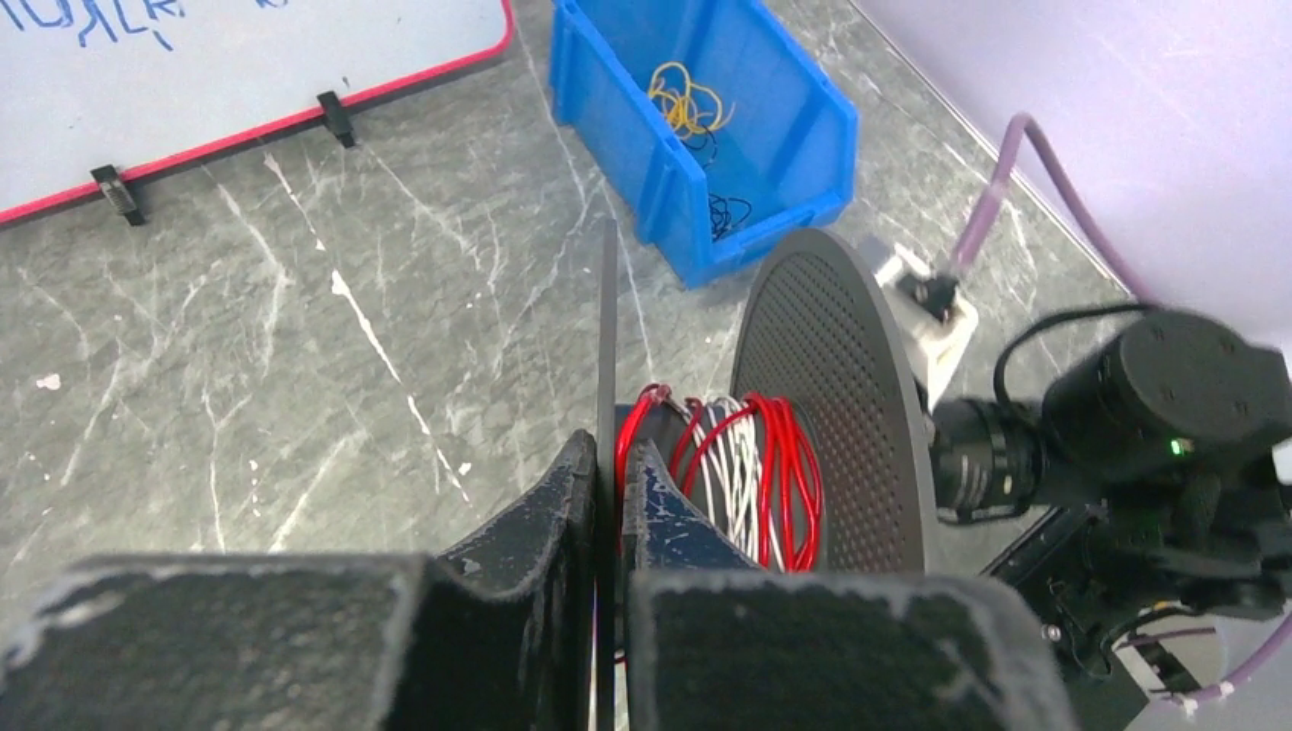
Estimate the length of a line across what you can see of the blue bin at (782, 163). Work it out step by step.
Physical size ~ 17.6 cm
Edges: (604, 173), (795, 41)
Size in the image = sqrt((795 - 604)**2 + (173 - 41)**2) = 232 px
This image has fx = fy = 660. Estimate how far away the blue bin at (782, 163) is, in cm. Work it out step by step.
Distance from the camera = focal length * physical size / size in the image = 660 * 17.6 / 232 = 50.1 cm
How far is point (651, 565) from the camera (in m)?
0.078
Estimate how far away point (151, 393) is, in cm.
41.5
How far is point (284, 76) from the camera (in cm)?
46.9
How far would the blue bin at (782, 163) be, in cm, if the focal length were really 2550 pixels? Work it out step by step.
Distance from the camera = focal length * physical size / size in the image = 2550 * 17.6 / 232 = 193.4 cm
